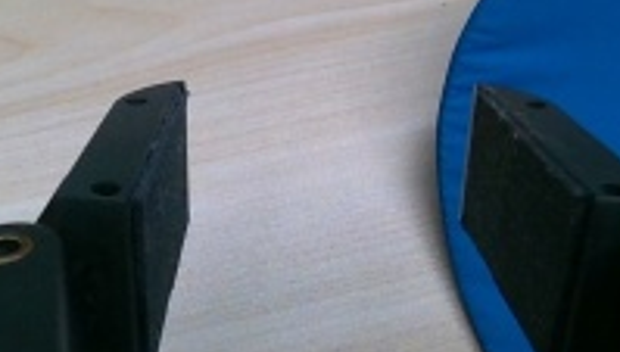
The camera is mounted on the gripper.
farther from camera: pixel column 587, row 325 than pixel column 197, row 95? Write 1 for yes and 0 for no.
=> 0
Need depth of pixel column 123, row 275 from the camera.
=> 7.8 cm
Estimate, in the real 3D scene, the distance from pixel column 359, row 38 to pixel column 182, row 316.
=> 9.4 cm
